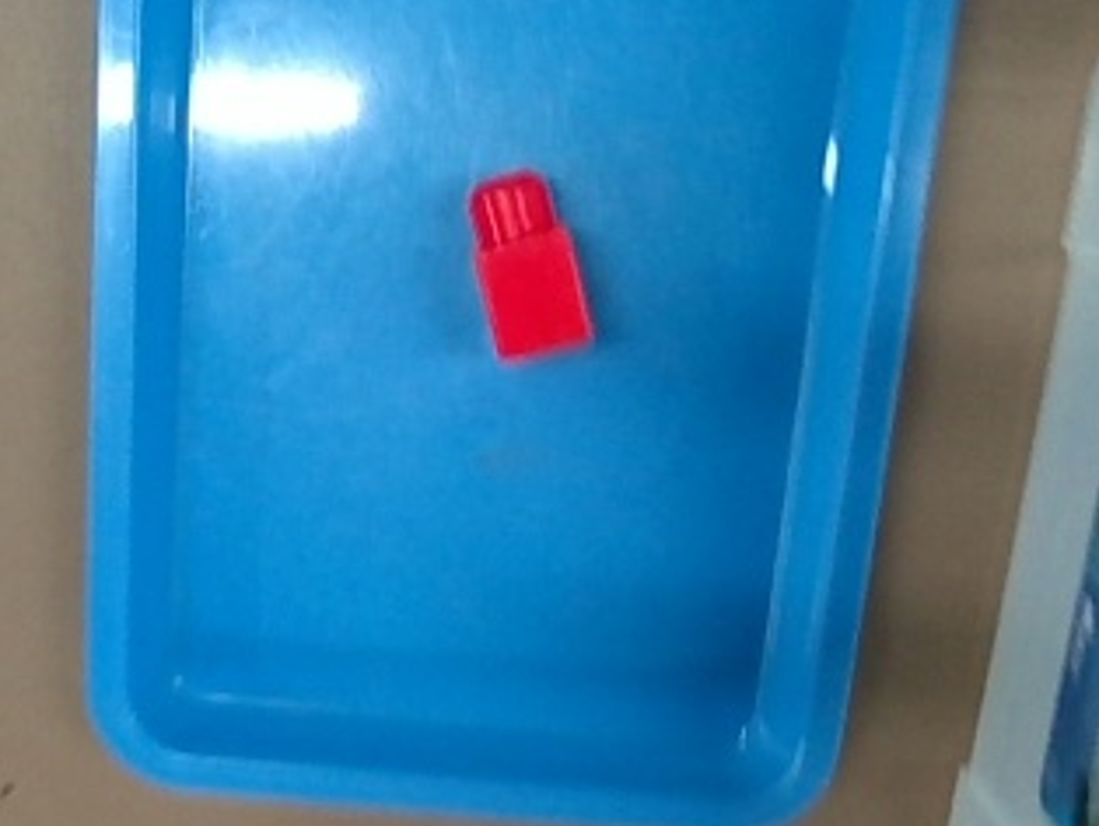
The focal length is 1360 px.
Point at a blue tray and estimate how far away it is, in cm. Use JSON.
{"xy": [414, 572], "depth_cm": 49.4}
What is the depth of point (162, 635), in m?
0.492
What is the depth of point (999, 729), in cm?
47.8
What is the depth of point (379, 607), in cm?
49.7
